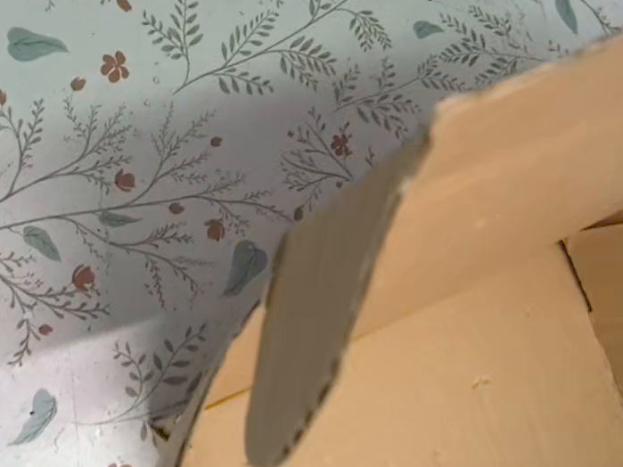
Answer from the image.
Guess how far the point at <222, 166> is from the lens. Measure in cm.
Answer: Approximately 33.7 cm.
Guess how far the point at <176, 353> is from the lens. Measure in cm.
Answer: Approximately 30.7 cm.
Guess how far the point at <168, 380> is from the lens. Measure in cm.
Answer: Approximately 30.3 cm.
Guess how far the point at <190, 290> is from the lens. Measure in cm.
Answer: Approximately 31.6 cm.
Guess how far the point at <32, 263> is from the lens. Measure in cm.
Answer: Approximately 27.4 cm.
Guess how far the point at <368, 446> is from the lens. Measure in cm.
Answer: Approximately 34.5 cm.
